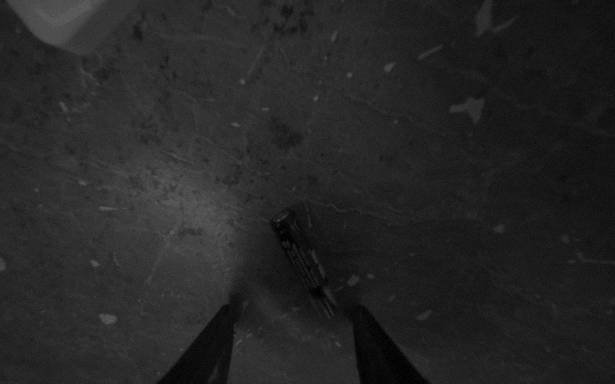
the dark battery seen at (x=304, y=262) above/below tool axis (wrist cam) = up: 2.6 cm
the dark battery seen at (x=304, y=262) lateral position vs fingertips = right: 0.5 cm
